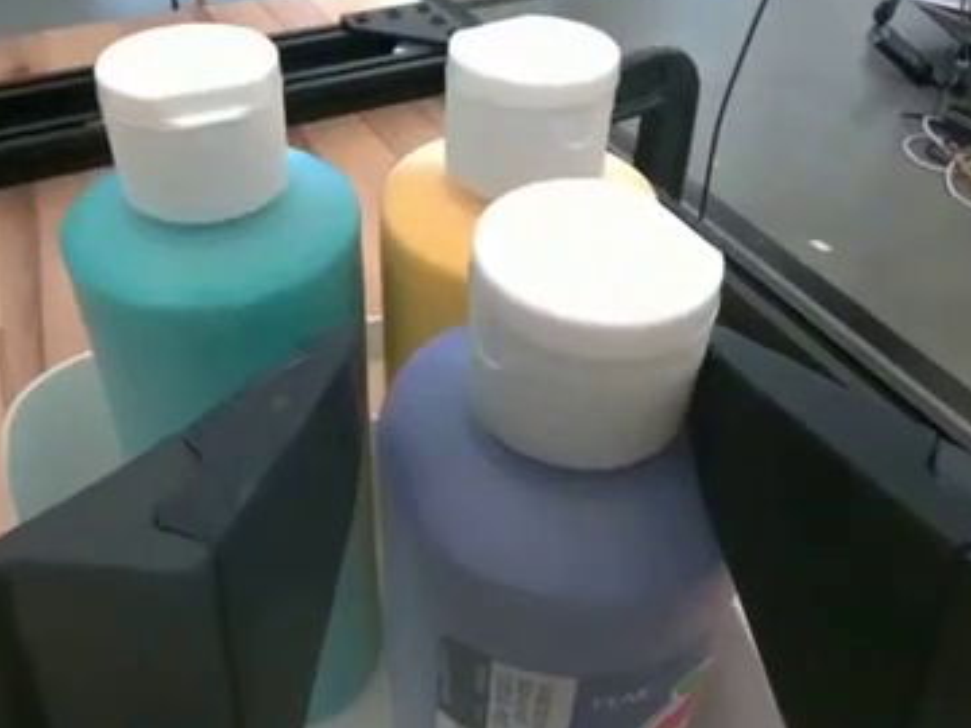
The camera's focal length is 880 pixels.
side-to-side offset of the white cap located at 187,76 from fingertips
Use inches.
left: 2.0 in
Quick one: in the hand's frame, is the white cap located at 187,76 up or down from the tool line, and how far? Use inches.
up: 1.4 in
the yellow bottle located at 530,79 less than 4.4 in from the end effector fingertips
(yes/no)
yes
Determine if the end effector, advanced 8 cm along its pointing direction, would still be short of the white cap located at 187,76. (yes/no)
no
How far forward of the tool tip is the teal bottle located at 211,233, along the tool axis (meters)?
0.033 m
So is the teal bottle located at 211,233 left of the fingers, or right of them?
left
